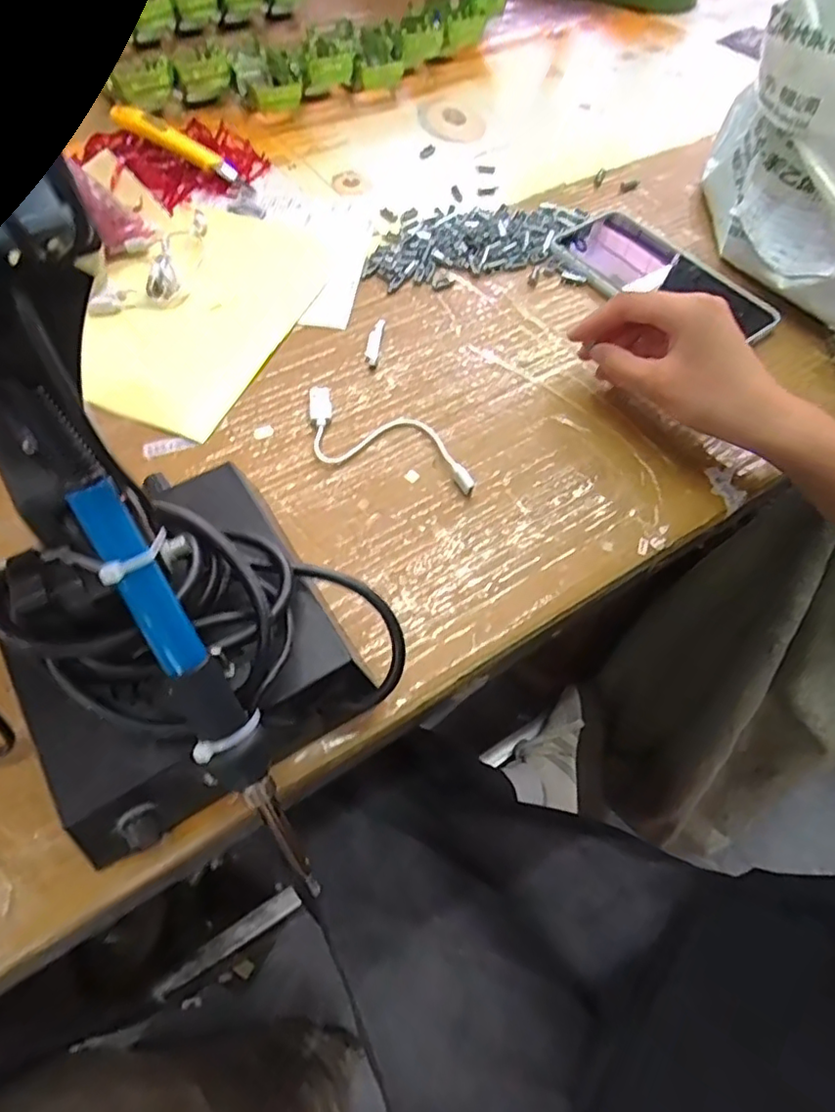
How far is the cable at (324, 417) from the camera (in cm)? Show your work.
Endpoints: (310, 421), (473, 478)
Physical span ≈ 10.6 cm
Apparent span = sqrt((473 - 310)^2 + (478 - 421)^2) = 173 px
Focal length ≈ 600 px
Distance = focal length * physical span / apparent span = 600 * 10.6 / 173 = 36.8 cm
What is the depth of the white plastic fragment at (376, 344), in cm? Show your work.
Endpoints: (379, 319), (369, 368)
Physical span ≈ 3.5 cm
Apparent span = sqrt((379 - 369)^2 + (368 - 319)^2) = 50 px
Distance = focal length * physical span / apparent span = 600 * 3.5 / 50 = 42.0 cm
